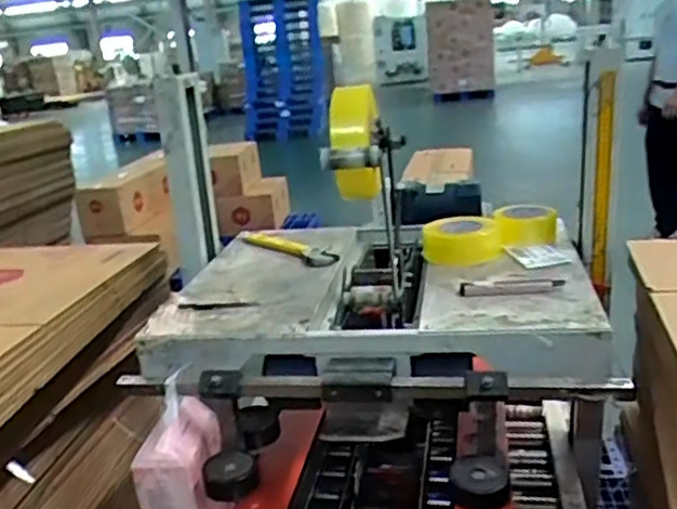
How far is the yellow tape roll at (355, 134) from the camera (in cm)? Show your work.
Edge pixels: (353, 85), (356, 199)
Real size parallel to the image plane ≈ 16.4 cm
Size in the image = √((356 − 353)² + (199 − 85)²) = 114 px
Focal length ≈ 690 px
Distance from the camera = focal length × real size / size in the image = 690 × 16.4 / 114 = 99.3 cm
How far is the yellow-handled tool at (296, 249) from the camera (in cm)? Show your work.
Edge pixels: (240, 234), (336, 262)
Real size parallel to the image plane ≈ 19.0 cm
Size in the image = √((336 − 240)² + (262 − 234)²) = 100 px
Distance from the camera = focal length × real size / size in the image = 690 × 19.0 / 100 = 131.1 cm
